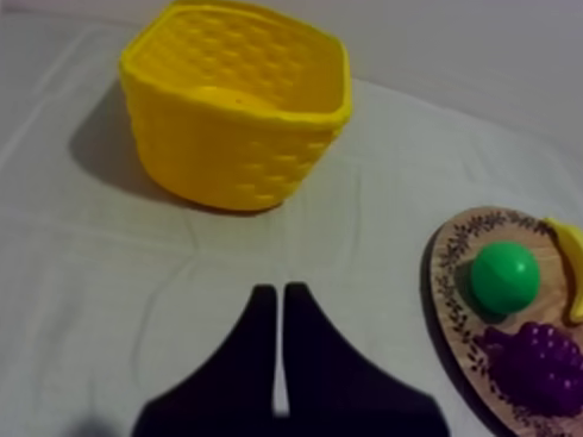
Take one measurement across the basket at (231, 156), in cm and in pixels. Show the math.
Physical size ≈ 18.3 cm
Edges: (119, 68), (334, 140)
Size in pixels = √((334 − 119)² + (140 − 68)²) = 227 px
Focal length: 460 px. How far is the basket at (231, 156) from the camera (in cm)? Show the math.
Distance from the camera = focal length × physical size ÷ size in pixels = 460 × 18.3 ÷ 227 = 37.1 cm
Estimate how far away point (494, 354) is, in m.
0.343
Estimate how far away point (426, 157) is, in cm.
59.4
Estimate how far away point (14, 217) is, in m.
0.350
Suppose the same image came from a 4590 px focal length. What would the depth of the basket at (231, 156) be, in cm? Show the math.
Distance from the camera = focal length × physical size ÷ size in pixels = 4590 × 18.3 ÷ 227 = 370.0 cm
